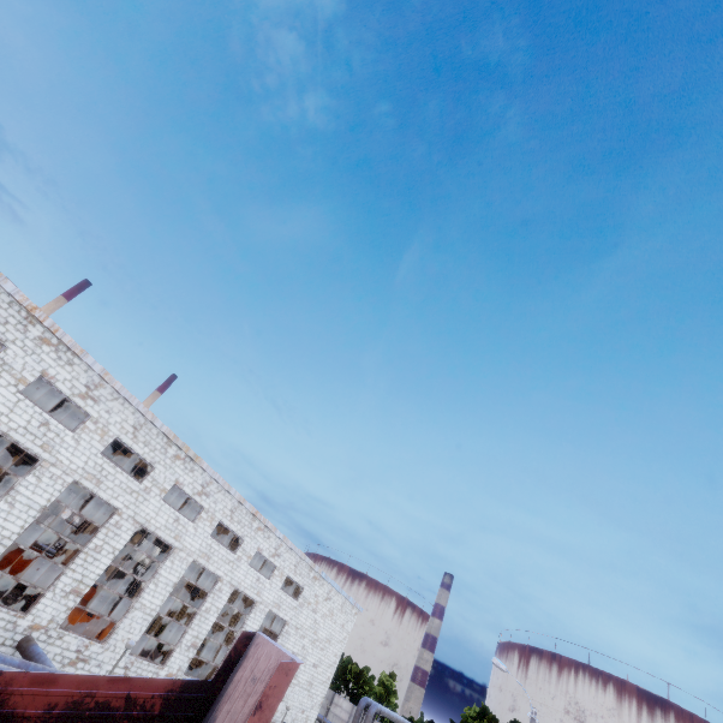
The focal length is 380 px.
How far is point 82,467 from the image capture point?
722 inches

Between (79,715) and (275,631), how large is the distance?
90.1 ft

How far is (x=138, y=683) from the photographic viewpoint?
800 centimetres

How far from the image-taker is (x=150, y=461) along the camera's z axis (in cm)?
2103

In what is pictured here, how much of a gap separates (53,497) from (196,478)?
7.18 meters

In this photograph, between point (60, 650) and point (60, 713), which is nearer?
point (60, 713)

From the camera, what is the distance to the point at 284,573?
97.9 feet

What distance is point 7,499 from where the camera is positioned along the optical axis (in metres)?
16.1

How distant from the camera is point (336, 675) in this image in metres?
53.6

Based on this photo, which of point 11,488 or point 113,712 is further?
point 11,488

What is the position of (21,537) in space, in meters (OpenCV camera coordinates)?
(-26.87, 13.94, 30.23)

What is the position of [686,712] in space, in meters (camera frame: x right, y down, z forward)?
(66.69, 72.32, 79.25)

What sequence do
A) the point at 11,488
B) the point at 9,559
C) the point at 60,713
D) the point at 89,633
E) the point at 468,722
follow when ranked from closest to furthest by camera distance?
the point at 60,713 → the point at 11,488 → the point at 89,633 → the point at 9,559 → the point at 468,722

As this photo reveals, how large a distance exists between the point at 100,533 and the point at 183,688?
14238 millimetres

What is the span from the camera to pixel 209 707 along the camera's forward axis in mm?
8371

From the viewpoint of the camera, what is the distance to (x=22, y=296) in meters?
16.1

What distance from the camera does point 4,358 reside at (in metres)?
15.9

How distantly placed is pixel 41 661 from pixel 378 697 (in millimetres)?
47949

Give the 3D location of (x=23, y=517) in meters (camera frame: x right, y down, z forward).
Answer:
(-14.63, 6.76, 16.58)

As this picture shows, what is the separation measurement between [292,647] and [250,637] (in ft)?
90.1

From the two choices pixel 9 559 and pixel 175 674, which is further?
pixel 9 559

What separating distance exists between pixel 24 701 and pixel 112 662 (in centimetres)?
1687

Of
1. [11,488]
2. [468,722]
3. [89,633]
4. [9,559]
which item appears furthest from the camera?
[468,722]
